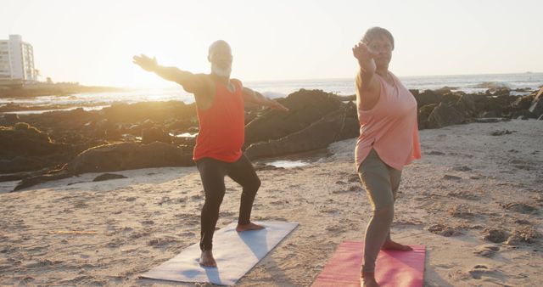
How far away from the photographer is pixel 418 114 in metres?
17.7

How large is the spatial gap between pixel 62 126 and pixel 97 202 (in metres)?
19.1

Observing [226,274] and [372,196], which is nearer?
[372,196]

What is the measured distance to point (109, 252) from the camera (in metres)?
5.46

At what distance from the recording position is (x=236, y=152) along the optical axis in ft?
17.2

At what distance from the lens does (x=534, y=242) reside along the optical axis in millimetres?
5145

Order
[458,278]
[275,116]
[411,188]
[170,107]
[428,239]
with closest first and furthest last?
[458,278]
[428,239]
[411,188]
[275,116]
[170,107]

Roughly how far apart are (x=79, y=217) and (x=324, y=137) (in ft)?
30.8

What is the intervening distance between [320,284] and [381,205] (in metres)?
0.96

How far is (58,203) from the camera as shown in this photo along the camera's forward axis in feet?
27.1

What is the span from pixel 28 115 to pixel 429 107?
22.7m

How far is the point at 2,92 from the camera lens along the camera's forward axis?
262 feet

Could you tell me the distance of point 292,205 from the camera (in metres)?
7.39

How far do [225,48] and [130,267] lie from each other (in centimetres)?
234

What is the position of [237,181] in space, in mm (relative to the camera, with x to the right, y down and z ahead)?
(-368, 414, 5574)

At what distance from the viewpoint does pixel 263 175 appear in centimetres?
1028

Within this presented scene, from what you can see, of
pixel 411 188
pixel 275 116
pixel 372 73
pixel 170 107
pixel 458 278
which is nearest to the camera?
pixel 372 73

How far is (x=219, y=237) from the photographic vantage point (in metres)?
5.87

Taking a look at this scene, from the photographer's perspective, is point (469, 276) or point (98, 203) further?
point (98, 203)

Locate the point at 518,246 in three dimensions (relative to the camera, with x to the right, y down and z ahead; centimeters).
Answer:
(245, 102, 504)

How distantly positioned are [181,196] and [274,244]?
327 centimetres

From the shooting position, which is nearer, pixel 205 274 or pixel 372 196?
pixel 372 196

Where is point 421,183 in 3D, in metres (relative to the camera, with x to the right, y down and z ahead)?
(2.45, 0.66, 8.32)
